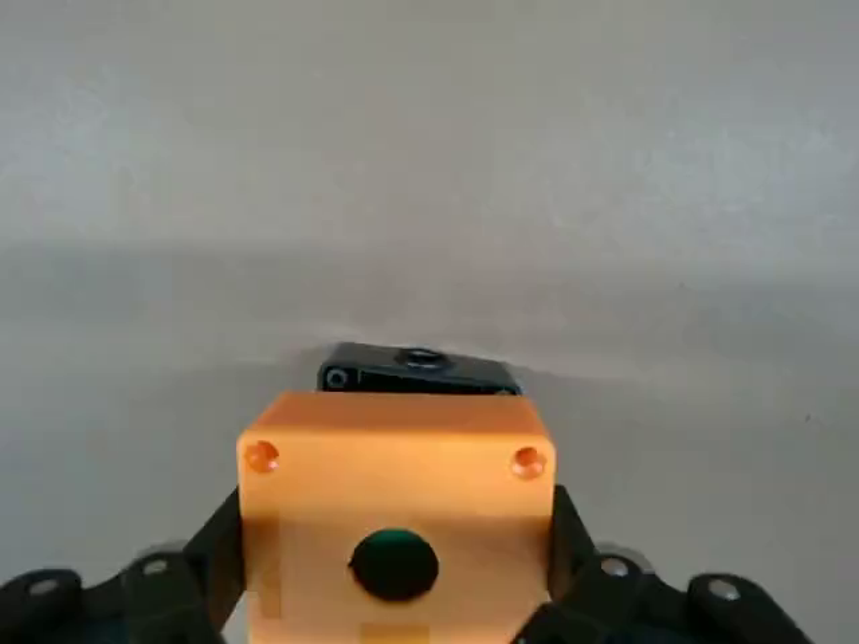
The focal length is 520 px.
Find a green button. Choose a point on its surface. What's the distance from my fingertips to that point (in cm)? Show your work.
Where the fingertips would meet: at (404, 498), depth ≈ 15.6 cm
Green button: at (392, 565), depth ≈ 13.1 cm
Ahead = object depth - fingertip depth = 13.1 - 15.6 = -2.5 cm
Right of the fingertips ≈ -0.2 cm
Down from the fingertips ≈ 0.9 cm
Straight-line distance = √(ahead² + right² + down²) = √((-2.5)² + (-0.2)² + 0.9²) = 2.7 cm
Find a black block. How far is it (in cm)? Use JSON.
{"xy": [418, 369], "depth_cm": 18.4}
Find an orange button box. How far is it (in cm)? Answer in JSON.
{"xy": [396, 490], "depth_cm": 12.5}
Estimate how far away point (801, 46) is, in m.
0.190
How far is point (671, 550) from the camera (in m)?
0.227
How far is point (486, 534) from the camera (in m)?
0.128
